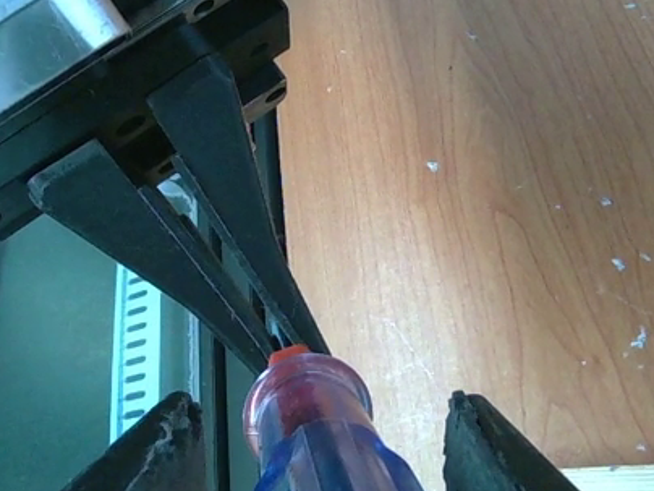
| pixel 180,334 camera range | 39.5 centimetres |
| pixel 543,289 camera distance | 29.7 centimetres |
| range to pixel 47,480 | 41.5 centimetres |
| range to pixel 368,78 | 38.5 centimetres |
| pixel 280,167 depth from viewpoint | 40.1 centimetres |
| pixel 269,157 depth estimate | 40.7 centimetres |
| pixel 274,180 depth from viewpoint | 40.0 centimetres |
